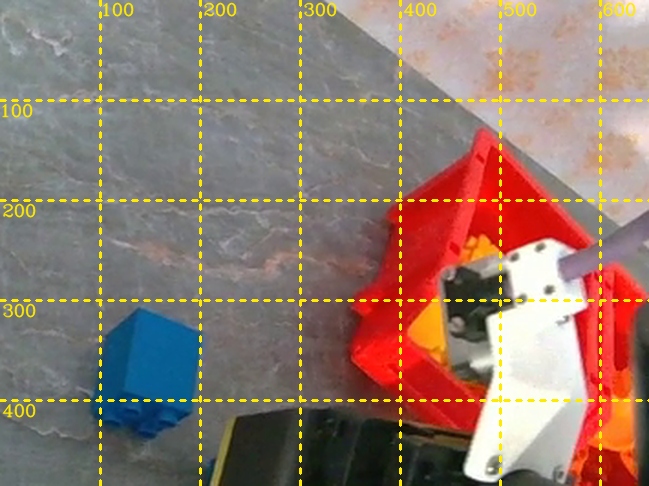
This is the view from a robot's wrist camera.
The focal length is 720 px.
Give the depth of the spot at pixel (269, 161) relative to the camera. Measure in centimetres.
Somewhere near 44.4 cm.
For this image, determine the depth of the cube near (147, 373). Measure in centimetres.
About 27.8 cm from the camera.
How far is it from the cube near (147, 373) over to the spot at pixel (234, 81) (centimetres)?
I get 24.0 cm.
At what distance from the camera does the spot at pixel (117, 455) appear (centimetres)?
I'd estimate 28.6 cm.
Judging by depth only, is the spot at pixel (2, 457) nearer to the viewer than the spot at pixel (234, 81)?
Yes
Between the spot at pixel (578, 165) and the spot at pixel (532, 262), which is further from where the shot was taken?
I think the spot at pixel (578, 165).
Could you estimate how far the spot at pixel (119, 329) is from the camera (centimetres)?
That's 29.9 cm.
